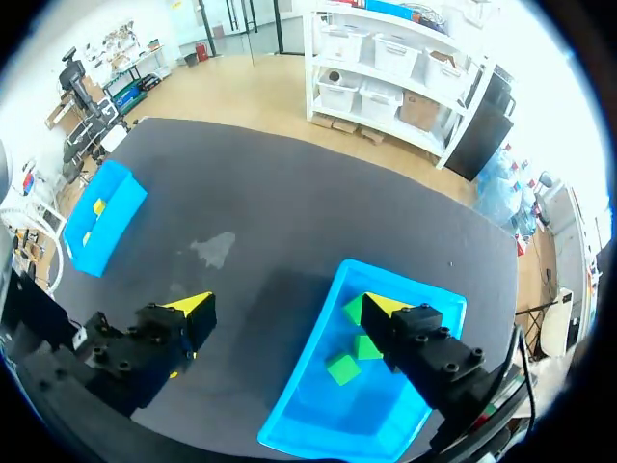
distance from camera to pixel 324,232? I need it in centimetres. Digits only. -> 29.0
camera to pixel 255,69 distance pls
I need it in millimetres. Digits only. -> 2085
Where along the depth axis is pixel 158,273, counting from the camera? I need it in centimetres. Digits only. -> 27.2
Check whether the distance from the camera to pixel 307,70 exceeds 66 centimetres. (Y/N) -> Y
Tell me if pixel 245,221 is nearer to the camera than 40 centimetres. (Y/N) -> Y
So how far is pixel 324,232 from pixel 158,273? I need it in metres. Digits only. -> 0.274
